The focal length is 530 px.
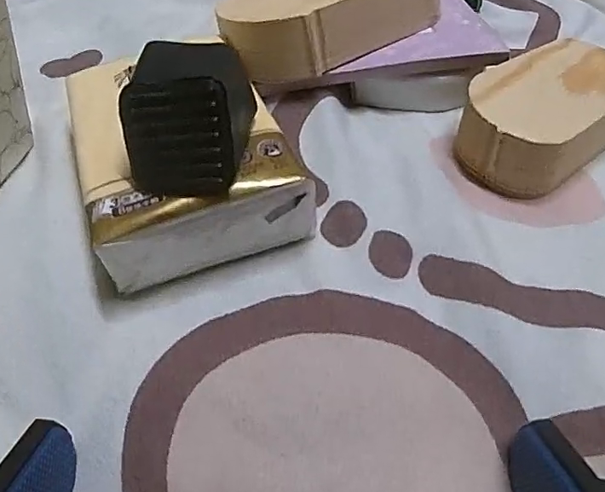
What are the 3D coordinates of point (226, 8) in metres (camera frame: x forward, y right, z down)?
(0.161, -0.025, -0.079)

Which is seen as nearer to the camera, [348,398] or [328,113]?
[348,398]

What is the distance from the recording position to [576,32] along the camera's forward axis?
8.11 inches

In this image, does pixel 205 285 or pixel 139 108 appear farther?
pixel 205 285

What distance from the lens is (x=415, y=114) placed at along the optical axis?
0.174 metres

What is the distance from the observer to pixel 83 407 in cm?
10.5

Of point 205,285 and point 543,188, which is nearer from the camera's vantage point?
point 205,285

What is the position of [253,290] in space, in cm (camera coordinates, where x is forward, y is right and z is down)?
(12.7, -1.2, 1.1)

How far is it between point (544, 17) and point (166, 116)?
0.195 metres

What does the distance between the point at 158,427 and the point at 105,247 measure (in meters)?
0.041

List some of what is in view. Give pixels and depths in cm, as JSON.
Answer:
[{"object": "patterned blanket", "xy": [337, 461], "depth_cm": 10.0}, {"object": "black ribbed block", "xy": [187, 129], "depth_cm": 10.9}, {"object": "gold tissue pack", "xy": [200, 223], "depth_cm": 11.9}, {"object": "purple notebook", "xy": [422, 48], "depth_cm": 17.1}]

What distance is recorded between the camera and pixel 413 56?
16.8 cm

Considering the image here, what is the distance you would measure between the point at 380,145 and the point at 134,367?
0.323ft

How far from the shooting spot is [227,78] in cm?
10.8

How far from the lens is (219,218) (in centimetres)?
12.0

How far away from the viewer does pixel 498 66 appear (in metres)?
0.161

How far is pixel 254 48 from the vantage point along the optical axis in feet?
0.512

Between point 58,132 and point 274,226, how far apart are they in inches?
3.52
